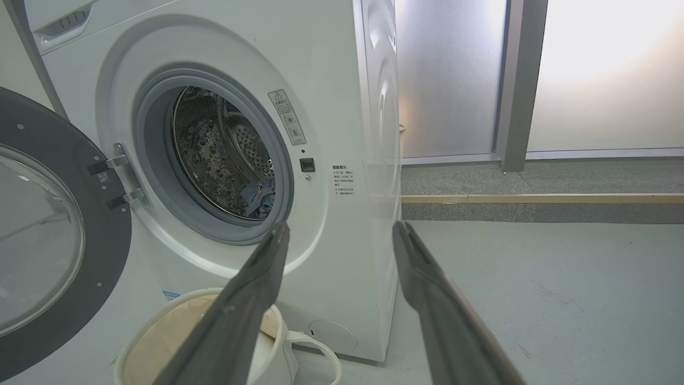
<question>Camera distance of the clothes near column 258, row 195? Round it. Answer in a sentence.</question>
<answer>The clothes near column 258, row 195 sit about 65 centimeters away.</answer>
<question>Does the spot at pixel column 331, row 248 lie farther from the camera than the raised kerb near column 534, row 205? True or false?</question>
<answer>false</answer>
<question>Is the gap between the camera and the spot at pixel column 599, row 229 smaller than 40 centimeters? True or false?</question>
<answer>false</answer>
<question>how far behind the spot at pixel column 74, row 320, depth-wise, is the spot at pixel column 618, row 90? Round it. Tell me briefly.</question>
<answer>54 centimeters, approximately.</answer>
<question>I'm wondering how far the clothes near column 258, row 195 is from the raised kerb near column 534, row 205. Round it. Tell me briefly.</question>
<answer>98 centimeters or so.</answer>
